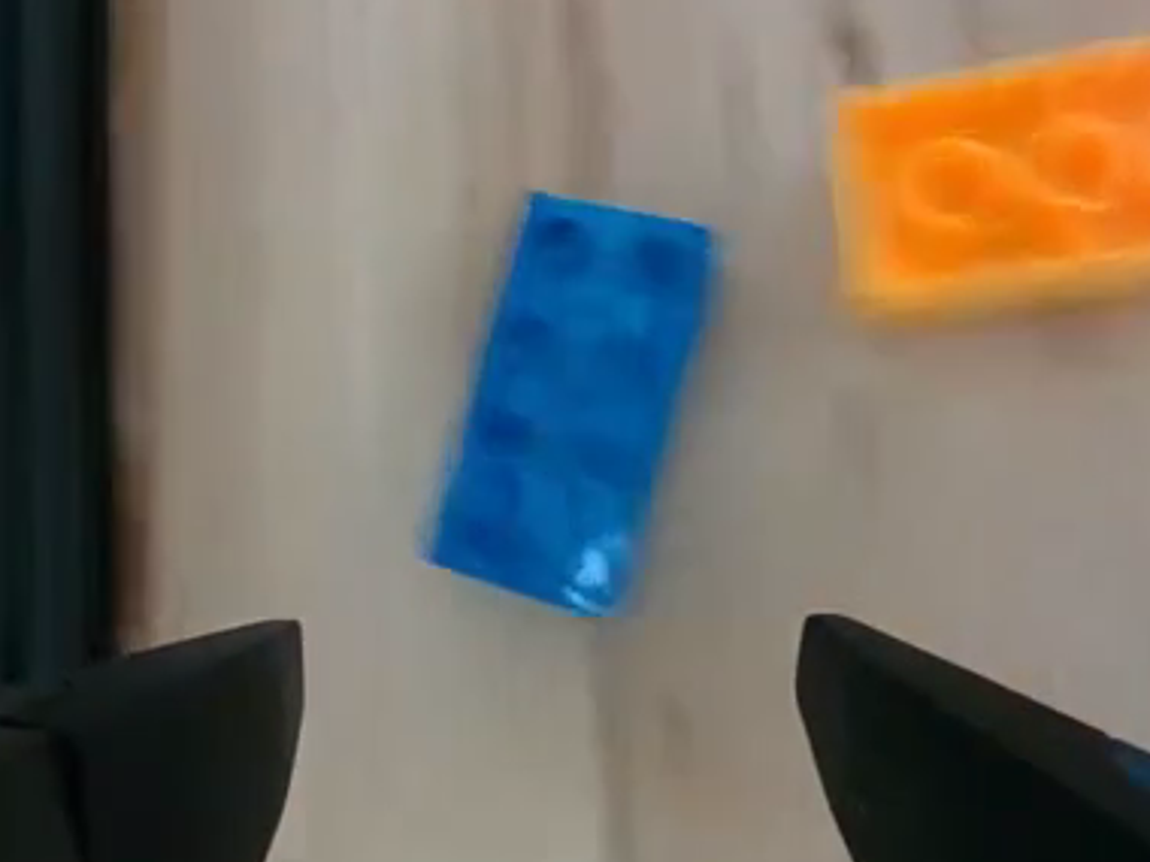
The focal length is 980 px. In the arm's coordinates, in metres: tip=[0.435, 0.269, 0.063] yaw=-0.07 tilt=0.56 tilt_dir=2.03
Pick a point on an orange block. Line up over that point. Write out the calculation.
Orange block: at (1097, 161)
Spot straight below the gripper: (623, 648)
Offset right in the image ~ 0.066 m
Offset up in the image ~ 0.064 m
Image right, in the arm's axes = (cos(yaw), sin(yaw)) = (cos(-0.07), sin(-0.07)) = (0.998, -0.070)
Image up, in the arm's axes = (-sin(yaw), cos(yaw)) = (0.070, 0.998)
Move = offset right * image right + offset up * image up = 0.066 * (0.998, -0.070) + 0.064 * (0.070, 0.998) = (0.070, 0.059) m
Goal = tip + move = (0.435, 0.269) + (0.070, 0.059) = (0.505, 0.328) m
Distance to move = sqrt(0.070**2 + 0.059**2) = 0.092 m
Lined up already (within 0.02 m)? 0.092 >= 0.02, so no
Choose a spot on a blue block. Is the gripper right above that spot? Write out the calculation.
Blue block: at (570, 397)
Spot straight below the gripper: (623, 648)
Offset right in the image ~ -0.004 m
Offset up in the image ~ 0.038 m
Image right, in the arm's axes = (cos(yaw), sin(yaw)) = (cos(-0.07), sin(-0.07)) = (0.998, -0.070)
Image up, in the arm's axes = (-sin(yaw), cos(yaw)) = (0.070, 0.998)
Move = offset right * image right + offset up * image up = -0.004 * (0.998, -0.070) + 0.038 * (0.070, 0.998) = (-0.001, 0.038) m
Goal = tip + move = (0.435, 0.269) + (-0.001, 0.038) = (0.434, 0.307) m
Distance to move = sqrt((-0.001)**2 + 0.038**2) = 0.038 m
Lined up (within 0.02 m)? 0.038 >= 0.02, so no
